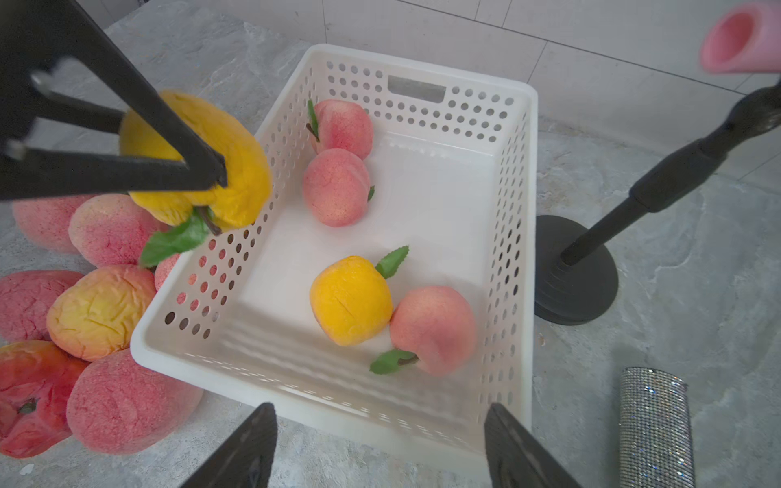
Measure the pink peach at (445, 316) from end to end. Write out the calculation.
True size ~ 5.6 cm
Opposite edges: (415, 353), (462, 296)
Apparent size = sqrt((462 - 415)**2 + (353 - 296)**2) = 74 px
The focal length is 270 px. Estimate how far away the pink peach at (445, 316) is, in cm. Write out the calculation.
Distance = focal length * true size / apparent size = 270 * 5.6 / 74 = 20.4 cm
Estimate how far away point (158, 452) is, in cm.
22.1
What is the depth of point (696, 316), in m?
0.276
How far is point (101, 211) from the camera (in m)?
0.236
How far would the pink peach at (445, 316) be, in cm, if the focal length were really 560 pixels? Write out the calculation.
Distance = focal length * true size / apparent size = 560 * 5.6 / 74 = 42.4 cm
